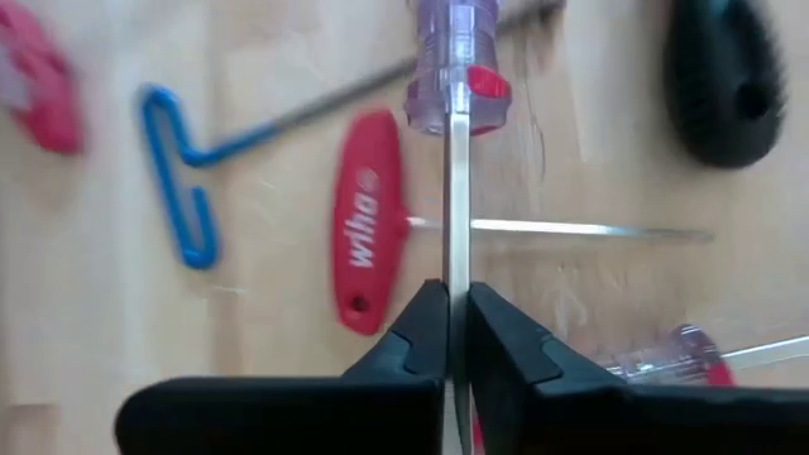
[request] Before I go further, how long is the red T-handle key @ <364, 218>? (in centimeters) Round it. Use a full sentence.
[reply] The real-world length of the red T-handle key @ <364, 218> comes to approximately 8 centimetres.
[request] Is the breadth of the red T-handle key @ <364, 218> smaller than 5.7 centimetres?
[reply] yes
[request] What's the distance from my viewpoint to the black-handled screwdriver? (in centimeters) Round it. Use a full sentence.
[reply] Looking through the camera, the black-handled screwdriver is about 12 centimetres away.
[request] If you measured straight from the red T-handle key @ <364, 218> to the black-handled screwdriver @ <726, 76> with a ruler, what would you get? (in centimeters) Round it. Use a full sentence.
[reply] The actual distance between the red T-handle key @ <364, 218> and the black-handled screwdriver is close to 12 centimetres.
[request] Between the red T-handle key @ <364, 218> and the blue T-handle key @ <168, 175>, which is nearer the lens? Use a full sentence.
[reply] Of the two, the blue T-handle key @ <168, 175> and the red T-handle key @ <364, 218>, the one nearest the camera is the red T-handle key.
